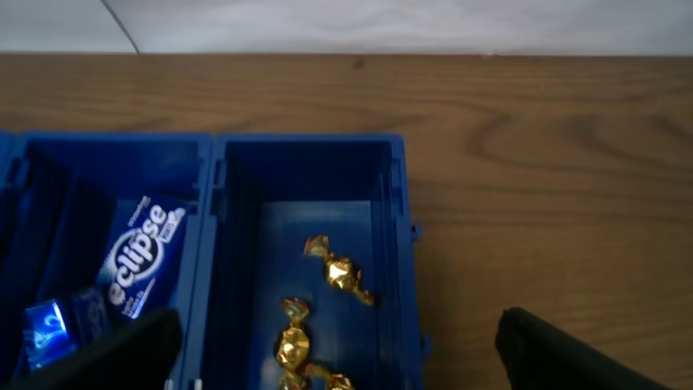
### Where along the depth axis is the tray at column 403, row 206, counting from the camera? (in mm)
approx. 172mm

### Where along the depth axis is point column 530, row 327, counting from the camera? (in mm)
approx. 86mm

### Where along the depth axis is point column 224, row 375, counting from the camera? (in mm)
approx. 170mm

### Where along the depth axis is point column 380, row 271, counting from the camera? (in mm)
approx. 212mm

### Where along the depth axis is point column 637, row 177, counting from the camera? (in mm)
approx. 282mm

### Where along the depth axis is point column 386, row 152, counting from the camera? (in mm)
approx. 194mm

